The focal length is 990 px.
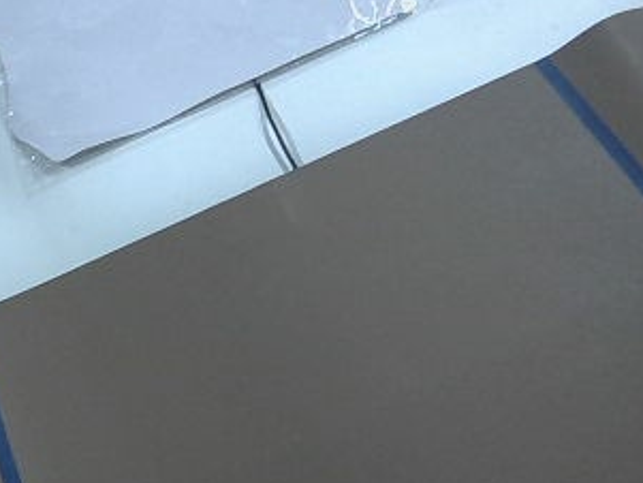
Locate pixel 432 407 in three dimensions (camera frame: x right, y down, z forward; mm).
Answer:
(59, 90, 548)

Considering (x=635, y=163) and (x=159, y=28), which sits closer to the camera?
(x=635, y=163)

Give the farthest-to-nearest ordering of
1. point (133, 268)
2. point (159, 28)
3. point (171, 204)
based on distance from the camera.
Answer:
point (159, 28)
point (171, 204)
point (133, 268)

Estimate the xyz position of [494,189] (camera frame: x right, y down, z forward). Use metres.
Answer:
(0.102, -0.031, 0.617)

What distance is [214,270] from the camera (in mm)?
600

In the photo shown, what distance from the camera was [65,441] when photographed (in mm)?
548

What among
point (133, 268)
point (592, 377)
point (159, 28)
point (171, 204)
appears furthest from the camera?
point (159, 28)

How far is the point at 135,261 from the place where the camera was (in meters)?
0.608

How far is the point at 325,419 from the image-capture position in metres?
0.548

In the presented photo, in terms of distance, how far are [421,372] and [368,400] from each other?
0.033 meters

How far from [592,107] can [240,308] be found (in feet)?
0.828

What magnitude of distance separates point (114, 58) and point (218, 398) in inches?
14.80

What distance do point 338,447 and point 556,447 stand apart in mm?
112

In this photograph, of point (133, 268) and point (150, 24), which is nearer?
point (133, 268)

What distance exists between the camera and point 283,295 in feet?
1.932

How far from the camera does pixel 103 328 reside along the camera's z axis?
1.919 ft

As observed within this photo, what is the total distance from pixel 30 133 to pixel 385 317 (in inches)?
14.40

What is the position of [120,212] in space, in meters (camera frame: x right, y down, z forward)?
(-0.153, -0.022, 0.746)

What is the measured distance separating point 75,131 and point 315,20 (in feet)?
0.715

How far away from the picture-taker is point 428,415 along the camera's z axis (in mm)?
546

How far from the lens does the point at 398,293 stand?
58.5 cm

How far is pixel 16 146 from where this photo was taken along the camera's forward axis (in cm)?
78.3

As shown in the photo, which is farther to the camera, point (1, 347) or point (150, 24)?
point (150, 24)
